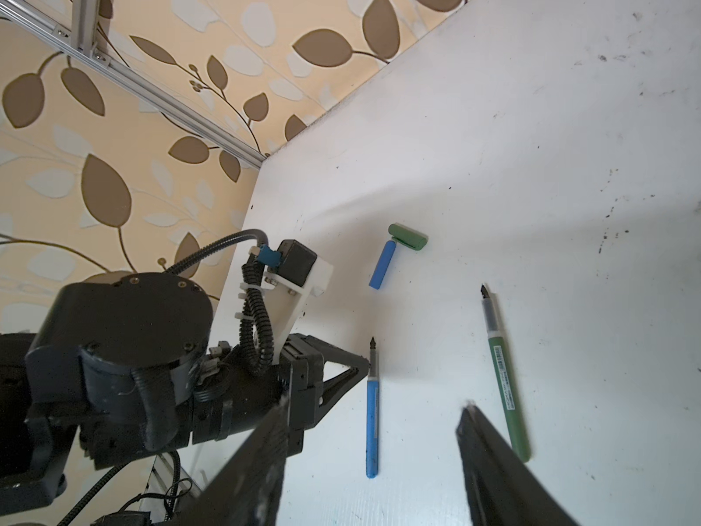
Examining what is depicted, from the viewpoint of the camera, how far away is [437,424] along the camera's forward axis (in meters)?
0.254

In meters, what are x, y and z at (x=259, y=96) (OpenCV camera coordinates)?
(-0.212, -0.372, 0.711)

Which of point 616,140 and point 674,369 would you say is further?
point 616,140

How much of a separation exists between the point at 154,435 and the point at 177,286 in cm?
8.1

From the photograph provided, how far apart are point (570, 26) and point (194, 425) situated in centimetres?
46.5

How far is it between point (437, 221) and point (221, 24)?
0.569 m

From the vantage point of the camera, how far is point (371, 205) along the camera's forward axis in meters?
0.424

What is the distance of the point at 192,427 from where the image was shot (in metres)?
0.204

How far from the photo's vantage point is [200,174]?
0.838 metres

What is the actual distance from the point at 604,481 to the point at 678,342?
3.53 inches

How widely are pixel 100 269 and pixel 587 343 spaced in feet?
2.804

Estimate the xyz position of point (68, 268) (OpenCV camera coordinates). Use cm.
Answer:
(-57.1, 0.9, 65.0)

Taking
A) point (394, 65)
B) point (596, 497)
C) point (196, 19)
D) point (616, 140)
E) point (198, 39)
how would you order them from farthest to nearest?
point (198, 39)
point (196, 19)
point (394, 65)
point (616, 140)
point (596, 497)

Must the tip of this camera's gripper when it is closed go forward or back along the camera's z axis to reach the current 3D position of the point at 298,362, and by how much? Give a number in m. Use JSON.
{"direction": "forward", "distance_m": 0.124}

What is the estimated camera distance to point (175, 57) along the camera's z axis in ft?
2.188

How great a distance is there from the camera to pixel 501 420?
217 mm

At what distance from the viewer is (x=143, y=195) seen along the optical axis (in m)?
0.746

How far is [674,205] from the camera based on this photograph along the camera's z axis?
0.582ft

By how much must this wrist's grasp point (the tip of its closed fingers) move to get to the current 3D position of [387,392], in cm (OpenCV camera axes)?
(3.3, 7.7, 20.8)

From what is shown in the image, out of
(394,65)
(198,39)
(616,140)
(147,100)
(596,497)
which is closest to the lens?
(596,497)

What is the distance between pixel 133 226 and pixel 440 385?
76.8 centimetres

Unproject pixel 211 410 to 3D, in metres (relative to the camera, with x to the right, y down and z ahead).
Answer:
(-0.093, 0.093, 0.210)

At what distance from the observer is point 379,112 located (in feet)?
1.618

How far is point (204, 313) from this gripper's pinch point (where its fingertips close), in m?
0.123

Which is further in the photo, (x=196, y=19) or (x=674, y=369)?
(x=196, y=19)

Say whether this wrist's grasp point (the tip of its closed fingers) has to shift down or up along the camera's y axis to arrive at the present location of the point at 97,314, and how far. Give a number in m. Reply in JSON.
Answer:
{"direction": "up", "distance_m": 0.024}

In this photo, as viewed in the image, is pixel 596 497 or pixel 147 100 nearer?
pixel 596 497
